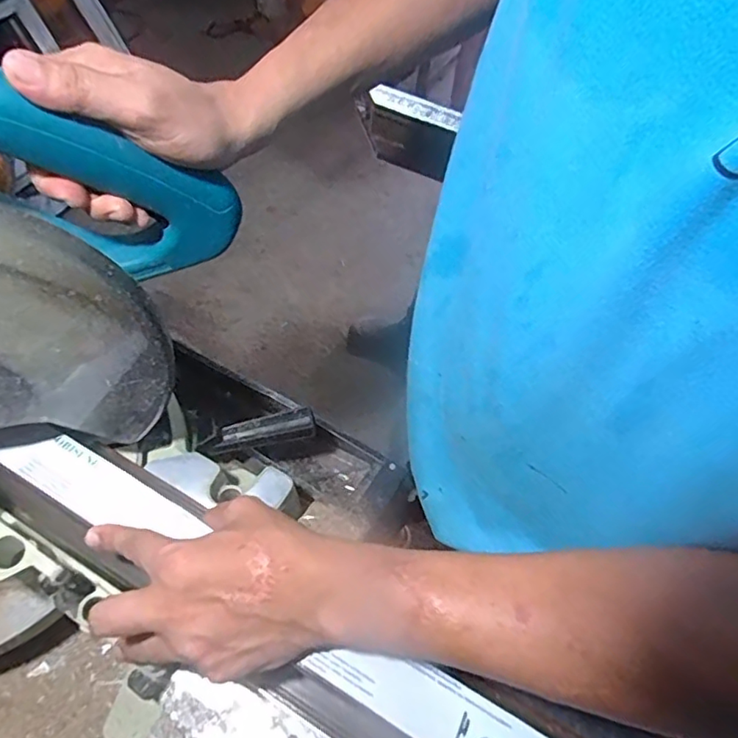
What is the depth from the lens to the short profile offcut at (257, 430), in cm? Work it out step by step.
Edge pixels: (212, 445), (315, 423)
Physical span parallel to the image plane: about 9.5 cm
Span in pixels = sqrt((315 - 212)^2 + (445 - 423)^2) = 105 px
Focal length: about 570 px
Depth = focal length * physical span / span in pixels = 570 * 9.5 / 105 = 51.6 cm
